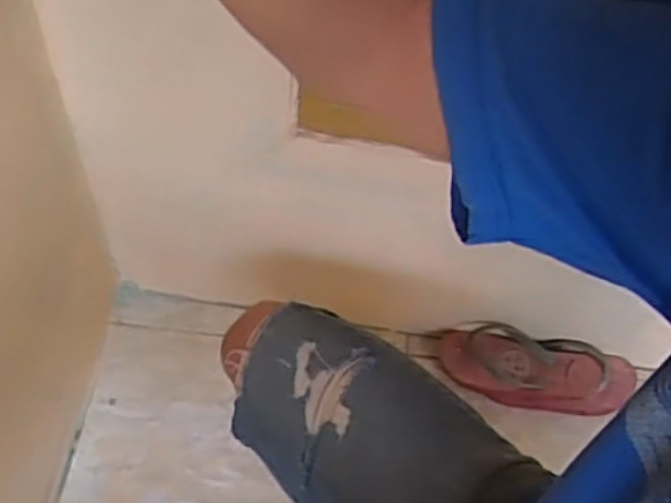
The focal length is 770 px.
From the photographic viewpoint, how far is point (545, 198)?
0.329 m

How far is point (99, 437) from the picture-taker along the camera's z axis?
0.932 m

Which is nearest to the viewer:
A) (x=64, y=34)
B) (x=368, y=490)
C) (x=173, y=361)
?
(x=368, y=490)

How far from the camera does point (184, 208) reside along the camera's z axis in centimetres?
90.6

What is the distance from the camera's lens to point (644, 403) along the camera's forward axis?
31.5 cm

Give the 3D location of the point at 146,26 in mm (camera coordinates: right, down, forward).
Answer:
(-173, -206, 706)

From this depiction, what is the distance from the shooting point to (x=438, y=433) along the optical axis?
641mm

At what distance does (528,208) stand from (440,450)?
342 mm

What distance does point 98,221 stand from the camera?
2.992 ft

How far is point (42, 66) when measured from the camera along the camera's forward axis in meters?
0.762

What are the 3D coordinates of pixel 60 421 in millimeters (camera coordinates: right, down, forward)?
(-332, 205, 924)

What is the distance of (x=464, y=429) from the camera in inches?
25.63

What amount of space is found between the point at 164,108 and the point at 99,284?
27.0cm

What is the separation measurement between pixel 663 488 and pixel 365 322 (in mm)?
742

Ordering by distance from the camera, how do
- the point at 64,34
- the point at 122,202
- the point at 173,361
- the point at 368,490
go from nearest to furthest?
the point at 368,490
the point at 64,34
the point at 122,202
the point at 173,361

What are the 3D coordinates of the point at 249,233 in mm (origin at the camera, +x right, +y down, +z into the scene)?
(-104, -22, 932)

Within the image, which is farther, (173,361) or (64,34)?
(173,361)

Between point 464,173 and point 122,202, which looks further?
point 122,202

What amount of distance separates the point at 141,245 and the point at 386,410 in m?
0.428

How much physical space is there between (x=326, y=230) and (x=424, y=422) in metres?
0.331

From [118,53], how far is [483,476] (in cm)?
50.5

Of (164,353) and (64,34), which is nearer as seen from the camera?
(64,34)

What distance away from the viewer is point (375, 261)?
3.126 ft
